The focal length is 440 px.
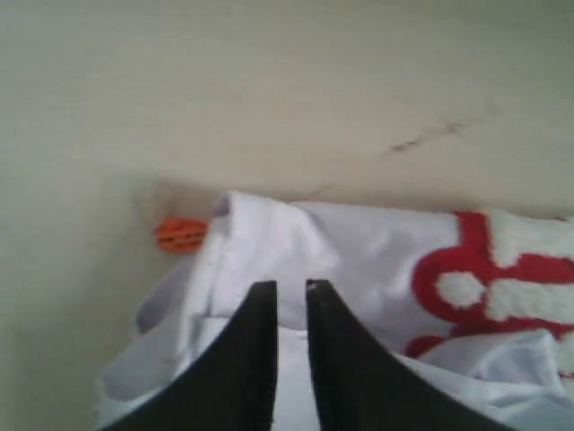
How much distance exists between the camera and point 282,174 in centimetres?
23.7

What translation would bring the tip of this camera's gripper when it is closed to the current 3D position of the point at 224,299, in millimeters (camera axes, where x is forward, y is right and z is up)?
(87, -30, -17)

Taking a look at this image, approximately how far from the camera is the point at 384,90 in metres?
0.23

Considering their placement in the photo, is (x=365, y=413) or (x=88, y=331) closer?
(x=365, y=413)

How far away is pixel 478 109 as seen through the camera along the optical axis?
231 mm

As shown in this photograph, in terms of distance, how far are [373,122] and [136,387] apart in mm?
169

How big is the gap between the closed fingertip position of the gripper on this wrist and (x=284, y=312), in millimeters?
104

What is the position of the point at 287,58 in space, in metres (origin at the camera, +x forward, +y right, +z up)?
(0.241, 0.001, 0.074)

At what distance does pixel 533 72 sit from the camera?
0.752 ft

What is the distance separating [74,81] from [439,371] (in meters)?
0.24

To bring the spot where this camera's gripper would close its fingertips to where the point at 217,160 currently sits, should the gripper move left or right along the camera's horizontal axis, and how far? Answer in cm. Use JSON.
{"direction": "left", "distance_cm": 3.9}

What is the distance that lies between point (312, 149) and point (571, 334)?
5.61 inches

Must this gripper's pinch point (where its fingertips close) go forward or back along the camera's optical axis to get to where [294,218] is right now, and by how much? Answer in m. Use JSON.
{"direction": "forward", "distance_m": 0.092}

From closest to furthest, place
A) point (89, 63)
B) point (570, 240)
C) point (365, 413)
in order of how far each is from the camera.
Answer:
point (365, 413), point (570, 240), point (89, 63)

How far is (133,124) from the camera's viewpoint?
9.68 inches

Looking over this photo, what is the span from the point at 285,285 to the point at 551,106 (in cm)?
16.3

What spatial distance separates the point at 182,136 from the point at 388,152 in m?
0.11

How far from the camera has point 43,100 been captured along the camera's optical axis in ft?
0.82

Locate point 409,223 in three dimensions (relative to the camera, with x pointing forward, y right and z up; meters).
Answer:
(0.200, 0.056, -0.012)

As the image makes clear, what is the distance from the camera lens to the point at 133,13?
0.817ft

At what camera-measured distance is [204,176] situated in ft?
0.79

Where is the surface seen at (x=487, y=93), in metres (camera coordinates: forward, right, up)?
(0.231, 0.105, 0.053)

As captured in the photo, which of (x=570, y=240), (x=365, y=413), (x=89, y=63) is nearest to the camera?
(x=365, y=413)

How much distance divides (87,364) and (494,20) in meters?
0.28

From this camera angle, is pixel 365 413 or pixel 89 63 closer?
pixel 365 413

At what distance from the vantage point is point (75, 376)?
24.1 centimetres
